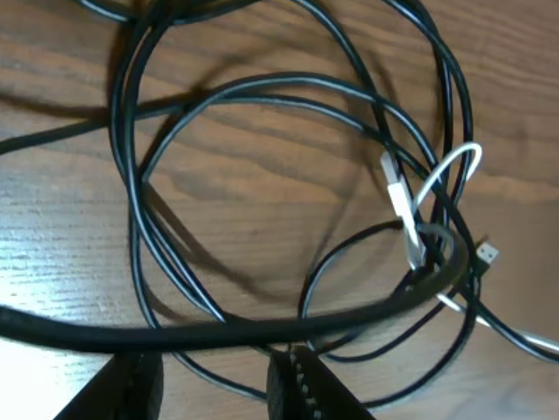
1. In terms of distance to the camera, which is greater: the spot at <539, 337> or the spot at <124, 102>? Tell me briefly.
The spot at <539, 337> lies farther out.
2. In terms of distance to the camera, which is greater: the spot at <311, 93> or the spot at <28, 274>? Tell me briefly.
The spot at <311, 93> lies farther out.
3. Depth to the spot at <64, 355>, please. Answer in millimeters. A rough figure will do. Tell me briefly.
About 195 mm.
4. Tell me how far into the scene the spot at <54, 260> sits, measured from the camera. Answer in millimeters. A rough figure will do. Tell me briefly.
The spot at <54, 260> sits about 179 mm away.
